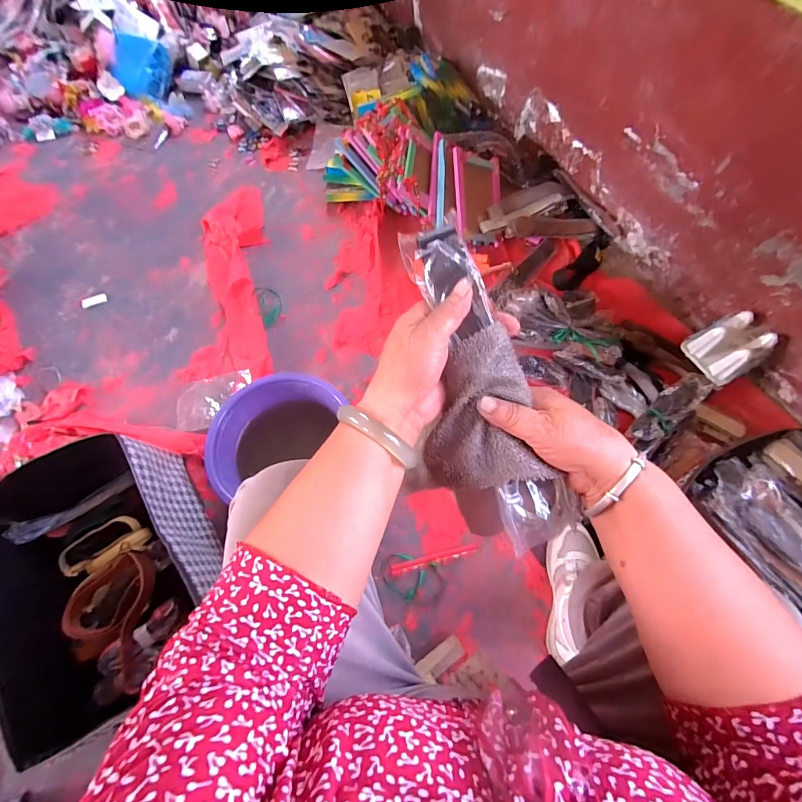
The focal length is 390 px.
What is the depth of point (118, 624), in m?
0.649
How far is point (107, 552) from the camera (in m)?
0.726
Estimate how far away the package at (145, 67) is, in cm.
132.1
